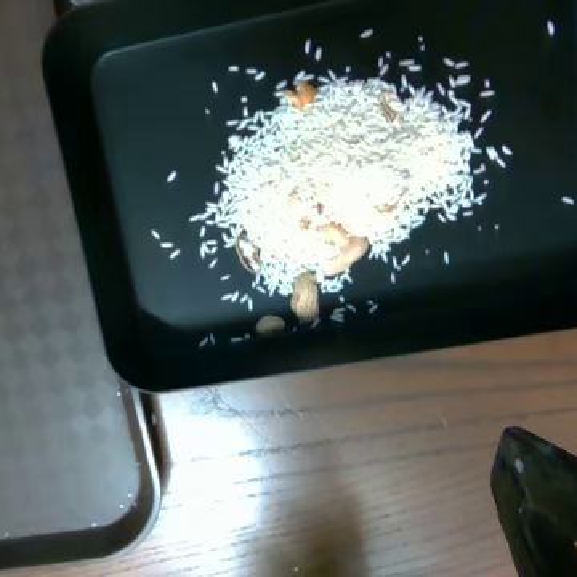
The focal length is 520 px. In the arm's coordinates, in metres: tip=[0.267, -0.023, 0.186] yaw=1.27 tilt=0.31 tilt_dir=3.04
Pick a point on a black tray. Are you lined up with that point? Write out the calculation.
Black tray: pixel (560, 265)
Going straight down, the gripper lands at: (250, 305)
Gap right in the picture ≈ 0.164 m
Gap up in the picture ≈ 0.025 m
Picture right, in the arm's axes = (cos(yaw), sin(yaw)) = (cos(1.27), sin(1.27)) = (0.296, 0.955)
Picture up, in the arm's axes = (-sin(yaw), cos(yaw)) = (-0.955, 0.296)
Move = gap right × picture right + gap up × picture up = 0.164 × (0.296, 0.955) + 0.025 × (-0.955, 0.296) = (0.025, 0.164) m
Goal = tip + move = (0.267, -0.023) + (0.025, 0.164) = (0.292, 0.141) m
Distance to move = √(0.025² + 0.164²) = 0.166 m
Lined up (within 0.02 m)? 0.166 ≥ 0.02, so no
